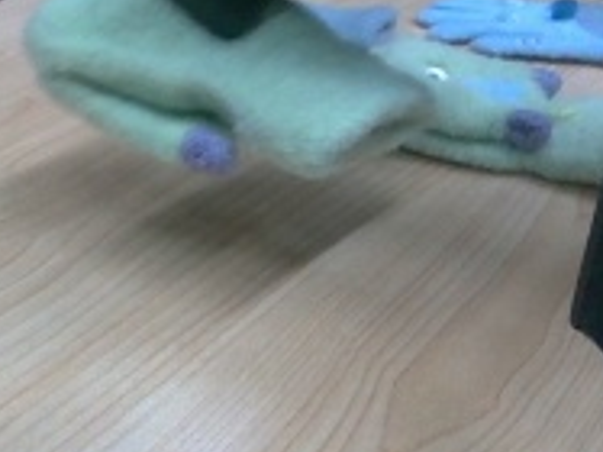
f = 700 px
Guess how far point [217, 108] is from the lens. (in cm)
19.1 centimetres
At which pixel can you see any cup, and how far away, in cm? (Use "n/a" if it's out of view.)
n/a
